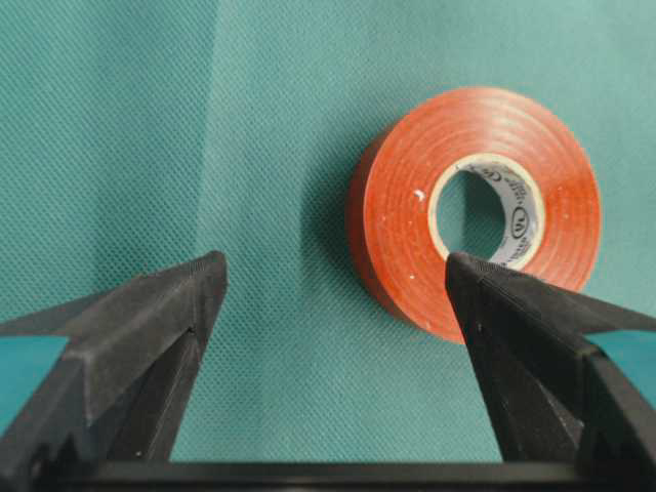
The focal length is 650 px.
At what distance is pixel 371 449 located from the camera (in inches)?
7.64

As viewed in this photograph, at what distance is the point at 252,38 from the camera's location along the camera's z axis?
0.190 metres

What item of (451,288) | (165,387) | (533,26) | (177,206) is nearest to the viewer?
(165,387)

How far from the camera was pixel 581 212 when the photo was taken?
0.630ft

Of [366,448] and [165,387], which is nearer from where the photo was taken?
[165,387]

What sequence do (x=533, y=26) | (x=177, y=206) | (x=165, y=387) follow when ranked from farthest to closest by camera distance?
(x=533, y=26)
(x=177, y=206)
(x=165, y=387)

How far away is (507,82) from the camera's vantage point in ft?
0.685

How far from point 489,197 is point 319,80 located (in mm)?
64

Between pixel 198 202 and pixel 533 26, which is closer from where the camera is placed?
pixel 198 202

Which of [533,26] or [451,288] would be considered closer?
[451,288]

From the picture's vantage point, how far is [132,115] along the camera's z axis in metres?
0.181

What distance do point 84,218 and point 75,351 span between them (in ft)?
0.293

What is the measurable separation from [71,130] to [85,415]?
4.20 inches

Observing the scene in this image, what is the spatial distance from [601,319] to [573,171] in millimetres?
94

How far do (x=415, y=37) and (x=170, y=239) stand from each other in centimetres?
9.7

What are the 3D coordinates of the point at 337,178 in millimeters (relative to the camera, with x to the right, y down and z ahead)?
(6, -19, 195)

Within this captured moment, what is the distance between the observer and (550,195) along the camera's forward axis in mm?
190

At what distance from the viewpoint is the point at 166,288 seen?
0.130 meters

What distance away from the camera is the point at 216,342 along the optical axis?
0.184 metres

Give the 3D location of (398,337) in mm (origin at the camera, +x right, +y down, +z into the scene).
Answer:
(24, 29, 197)

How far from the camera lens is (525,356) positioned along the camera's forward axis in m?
0.116

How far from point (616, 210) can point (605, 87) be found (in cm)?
4.1

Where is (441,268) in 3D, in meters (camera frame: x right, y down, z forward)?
(0.034, 0.007, 0.181)
